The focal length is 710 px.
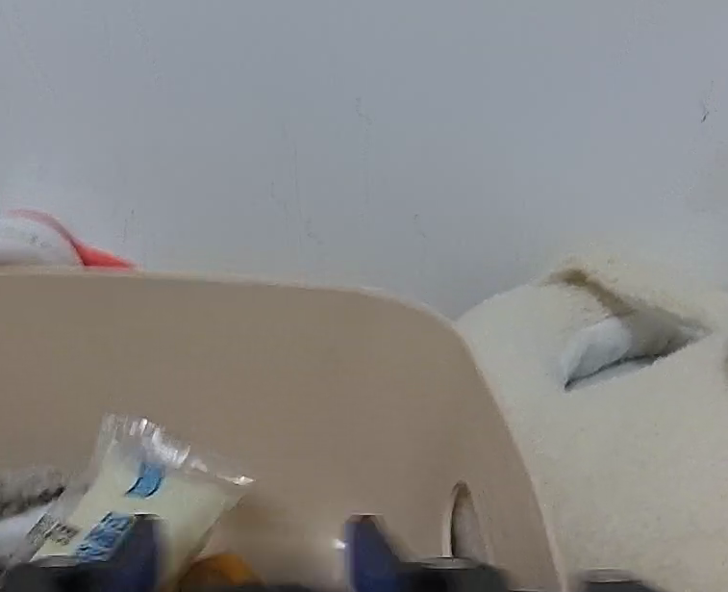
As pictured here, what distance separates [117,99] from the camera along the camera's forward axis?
387 millimetres

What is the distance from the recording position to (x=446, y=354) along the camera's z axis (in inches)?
9.23

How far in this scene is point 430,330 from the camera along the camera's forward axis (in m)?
0.242

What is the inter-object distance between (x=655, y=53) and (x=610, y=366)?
0.169m

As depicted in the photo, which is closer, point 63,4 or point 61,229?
point 63,4

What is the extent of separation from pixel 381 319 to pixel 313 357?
2.9cm

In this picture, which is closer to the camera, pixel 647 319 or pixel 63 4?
pixel 647 319

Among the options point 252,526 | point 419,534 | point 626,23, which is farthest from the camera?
point 626,23

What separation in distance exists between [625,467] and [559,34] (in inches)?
9.57

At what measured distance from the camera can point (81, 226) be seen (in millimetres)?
424

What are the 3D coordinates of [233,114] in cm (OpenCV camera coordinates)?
(-7.0, -10.2, 38.8)

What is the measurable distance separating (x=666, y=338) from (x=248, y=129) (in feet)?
0.798

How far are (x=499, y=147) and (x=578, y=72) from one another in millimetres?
61

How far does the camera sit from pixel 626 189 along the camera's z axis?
386 mm

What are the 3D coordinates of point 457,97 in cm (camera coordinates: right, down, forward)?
(5.1, -10.6, 37.4)

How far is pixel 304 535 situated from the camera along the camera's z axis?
0.288 metres

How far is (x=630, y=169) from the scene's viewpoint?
1.252 feet

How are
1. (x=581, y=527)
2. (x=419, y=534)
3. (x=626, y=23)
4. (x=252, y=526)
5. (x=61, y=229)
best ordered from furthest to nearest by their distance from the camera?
(x=61, y=229), (x=626, y=23), (x=252, y=526), (x=419, y=534), (x=581, y=527)

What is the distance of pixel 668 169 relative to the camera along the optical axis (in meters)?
0.379

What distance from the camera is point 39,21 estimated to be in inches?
14.45

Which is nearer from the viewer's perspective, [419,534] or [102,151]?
[419,534]

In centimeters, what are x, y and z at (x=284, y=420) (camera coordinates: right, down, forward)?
(-3.0, 4.7, 27.0)

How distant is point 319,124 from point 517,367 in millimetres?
179
